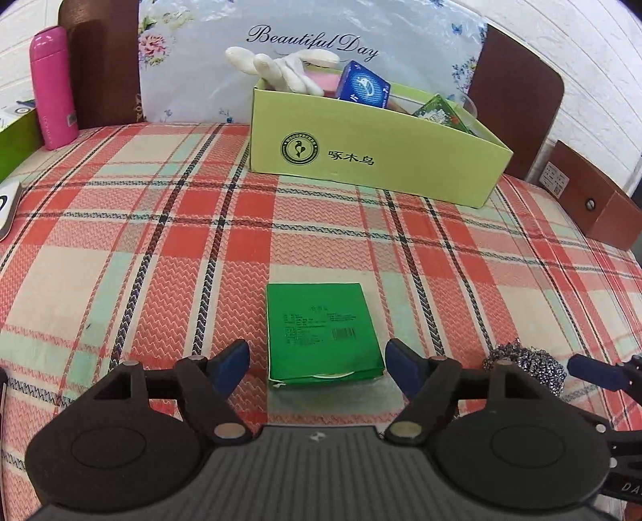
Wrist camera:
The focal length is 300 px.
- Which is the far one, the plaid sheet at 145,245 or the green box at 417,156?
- the green box
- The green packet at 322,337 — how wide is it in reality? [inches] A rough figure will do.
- 2 in
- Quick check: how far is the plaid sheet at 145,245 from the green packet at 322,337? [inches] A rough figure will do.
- 6 in
